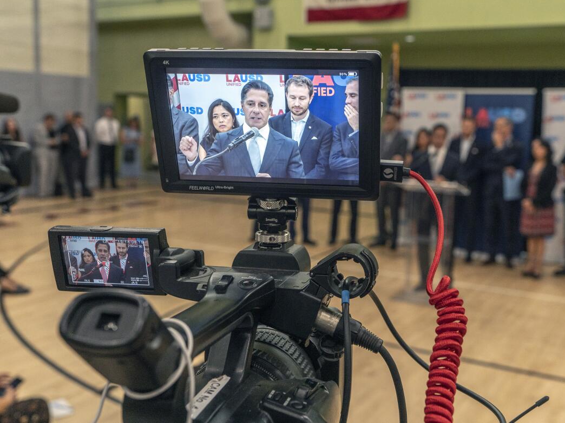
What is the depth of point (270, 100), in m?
0.926
